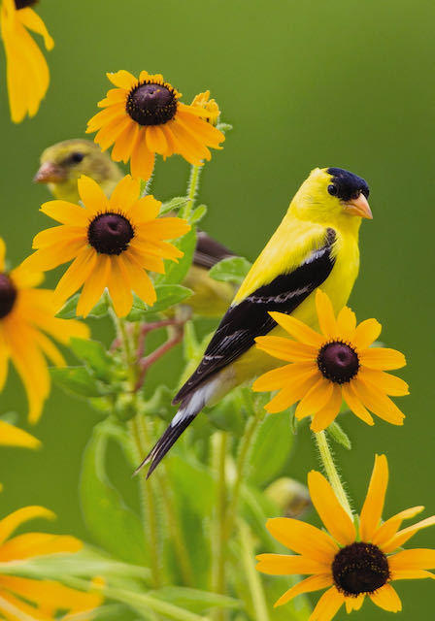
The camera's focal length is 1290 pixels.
<question>Estimate the physical length of the yellow goldfinch @ (281, 290) from the picture. Give it in centimeters.</question>
<answer>11.7 centimetres</answer>
<question>the black-eyed susan flower @ (106, 245) how wide
Give it in centimeters.</question>
<answer>4.8 centimetres</answer>
<question>What's the 3D distance the green leaf @ (109, 506) to the black-eyed susan flower @ (106, 245), in centimeters?</question>
<answer>18.6 centimetres</answer>
